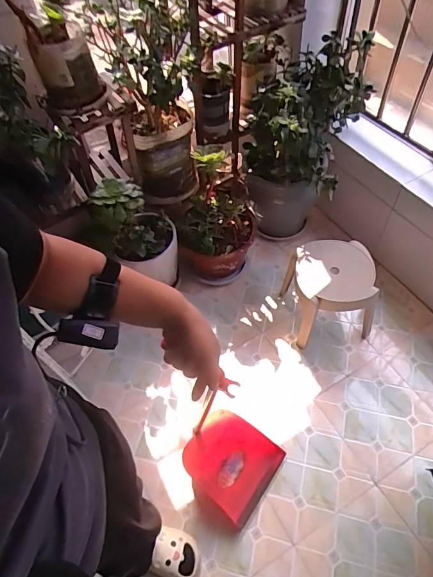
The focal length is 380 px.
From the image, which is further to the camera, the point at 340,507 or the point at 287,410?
the point at 287,410

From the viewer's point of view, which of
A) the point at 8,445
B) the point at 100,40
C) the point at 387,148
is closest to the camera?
the point at 8,445

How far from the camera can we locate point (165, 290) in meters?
0.510

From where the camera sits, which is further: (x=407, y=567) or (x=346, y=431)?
(x=346, y=431)

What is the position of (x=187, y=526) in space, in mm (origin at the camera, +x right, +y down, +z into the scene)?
(-83, 686, 1096)

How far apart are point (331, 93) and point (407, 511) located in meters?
1.268

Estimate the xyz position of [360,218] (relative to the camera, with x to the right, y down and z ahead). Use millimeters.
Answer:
(588, -285, 1558)

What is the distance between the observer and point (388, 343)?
55.20 inches

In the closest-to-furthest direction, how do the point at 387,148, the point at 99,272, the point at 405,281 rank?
1. the point at 99,272
2. the point at 387,148
3. the point at 405,281

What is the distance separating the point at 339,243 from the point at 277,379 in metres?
0.516

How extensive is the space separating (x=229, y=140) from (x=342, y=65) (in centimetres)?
47.0

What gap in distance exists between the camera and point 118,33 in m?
1.121

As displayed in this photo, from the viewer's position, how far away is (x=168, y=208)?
5.291 ft

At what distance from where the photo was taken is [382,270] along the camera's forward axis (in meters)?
1.556

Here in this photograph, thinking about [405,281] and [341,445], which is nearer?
[341,445]

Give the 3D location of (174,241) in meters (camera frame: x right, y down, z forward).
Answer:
(-0.154, -0.174, 1.407)

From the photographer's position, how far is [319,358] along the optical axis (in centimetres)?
134.5

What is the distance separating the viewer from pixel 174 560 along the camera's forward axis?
3.316 feet

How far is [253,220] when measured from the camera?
1518mm

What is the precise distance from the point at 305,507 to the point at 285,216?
123.1 cm

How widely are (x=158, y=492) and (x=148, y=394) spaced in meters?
0.307

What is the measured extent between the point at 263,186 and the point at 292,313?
49.3cm

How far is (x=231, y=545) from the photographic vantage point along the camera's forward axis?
1060mm
